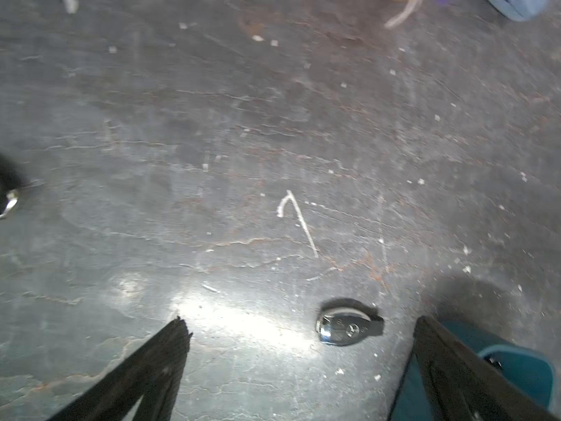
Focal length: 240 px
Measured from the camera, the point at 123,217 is 199 mm away.
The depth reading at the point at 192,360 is 225 mm.
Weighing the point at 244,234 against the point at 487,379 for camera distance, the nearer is the point at 487,379.
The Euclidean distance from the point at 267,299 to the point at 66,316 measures 157 mm.
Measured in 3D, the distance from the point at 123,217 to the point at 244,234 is 95 mm.
